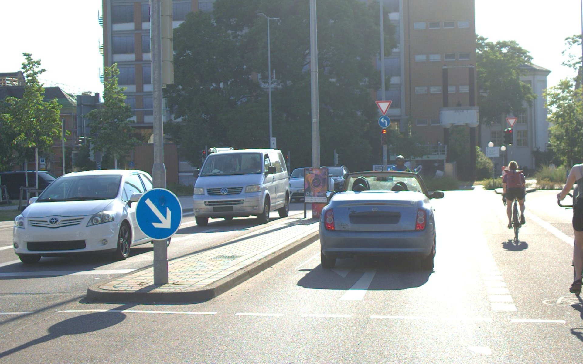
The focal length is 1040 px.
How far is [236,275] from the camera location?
1316cm

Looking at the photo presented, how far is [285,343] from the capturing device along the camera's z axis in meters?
8.96

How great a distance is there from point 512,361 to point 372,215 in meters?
6.22

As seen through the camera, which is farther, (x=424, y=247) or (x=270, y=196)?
(x=270, y=196)

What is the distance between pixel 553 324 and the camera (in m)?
9.96

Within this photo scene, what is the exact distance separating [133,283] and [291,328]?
3.23 m

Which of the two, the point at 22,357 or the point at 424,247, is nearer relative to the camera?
the point at 22,357

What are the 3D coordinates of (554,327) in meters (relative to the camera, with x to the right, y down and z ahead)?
(2.54, 1.42, 9.96)

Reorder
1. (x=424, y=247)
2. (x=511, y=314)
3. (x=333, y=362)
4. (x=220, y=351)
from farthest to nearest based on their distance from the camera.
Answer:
(x=424, y=247), (x=511, y=314), (x=220, y=351), (x=333, y=362)

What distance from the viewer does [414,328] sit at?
965 centimetres

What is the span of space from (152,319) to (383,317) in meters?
2.30

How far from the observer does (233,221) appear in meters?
28.7

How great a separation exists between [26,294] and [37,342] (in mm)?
3998

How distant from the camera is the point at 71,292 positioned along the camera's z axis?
12693mm

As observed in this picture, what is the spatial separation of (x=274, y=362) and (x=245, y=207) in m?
18.1

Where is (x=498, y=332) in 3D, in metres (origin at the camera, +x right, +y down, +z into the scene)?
(1.90, 1.40, 9.47)

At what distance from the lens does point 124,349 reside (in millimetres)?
8660

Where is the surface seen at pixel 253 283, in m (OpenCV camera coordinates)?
(-0.42, 1.25, 12.35)

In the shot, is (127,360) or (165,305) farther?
(165,305)

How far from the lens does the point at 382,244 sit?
14137mm

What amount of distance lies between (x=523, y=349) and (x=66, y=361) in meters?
3.74

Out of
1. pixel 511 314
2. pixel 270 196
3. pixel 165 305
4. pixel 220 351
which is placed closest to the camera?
pixel 220 351

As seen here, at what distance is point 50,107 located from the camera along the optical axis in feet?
126
